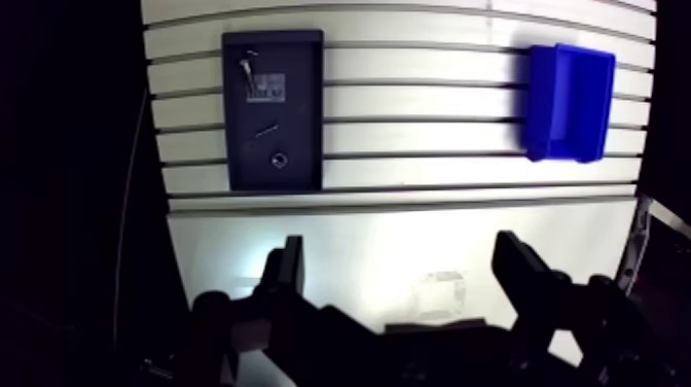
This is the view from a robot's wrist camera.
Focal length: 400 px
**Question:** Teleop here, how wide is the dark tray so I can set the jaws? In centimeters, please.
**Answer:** Somewhere near 12.7 cm.

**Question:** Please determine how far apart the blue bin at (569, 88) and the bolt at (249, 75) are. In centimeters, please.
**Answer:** 45.8 cm

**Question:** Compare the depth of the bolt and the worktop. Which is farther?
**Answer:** The worktop is the farther one.

